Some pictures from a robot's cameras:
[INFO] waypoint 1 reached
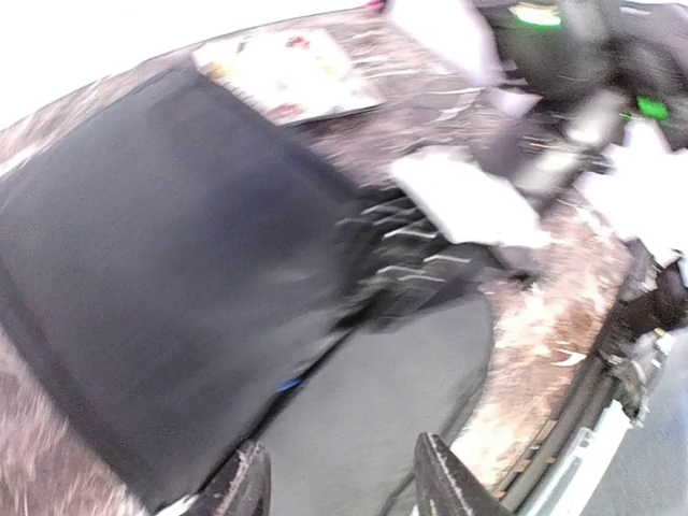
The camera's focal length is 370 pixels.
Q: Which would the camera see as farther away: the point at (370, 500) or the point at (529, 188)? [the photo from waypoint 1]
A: The point at (370, 500).
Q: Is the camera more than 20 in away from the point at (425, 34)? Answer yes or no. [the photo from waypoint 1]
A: Yes.
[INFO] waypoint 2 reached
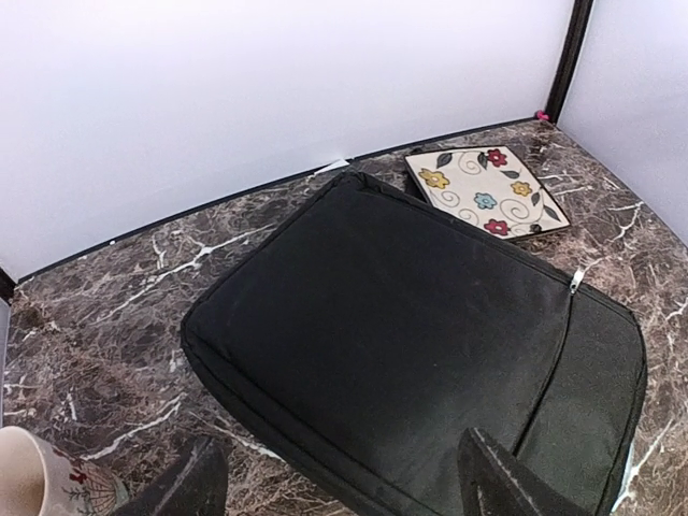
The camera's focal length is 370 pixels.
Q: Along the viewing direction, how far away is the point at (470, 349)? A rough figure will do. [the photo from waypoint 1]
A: 10 in.
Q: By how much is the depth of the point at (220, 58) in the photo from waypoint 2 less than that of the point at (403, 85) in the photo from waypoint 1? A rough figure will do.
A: 5 in.
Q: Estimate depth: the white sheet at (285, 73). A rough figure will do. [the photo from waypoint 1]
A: 19 in.
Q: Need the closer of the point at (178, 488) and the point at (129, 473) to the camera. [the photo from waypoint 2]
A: The point at (178, 488).
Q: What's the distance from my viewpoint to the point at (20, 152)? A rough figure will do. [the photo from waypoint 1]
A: 14 in.
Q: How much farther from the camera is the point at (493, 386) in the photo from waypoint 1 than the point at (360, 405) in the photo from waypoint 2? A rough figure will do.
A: 3 in.
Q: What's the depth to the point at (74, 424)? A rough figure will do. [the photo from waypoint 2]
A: 13 in.
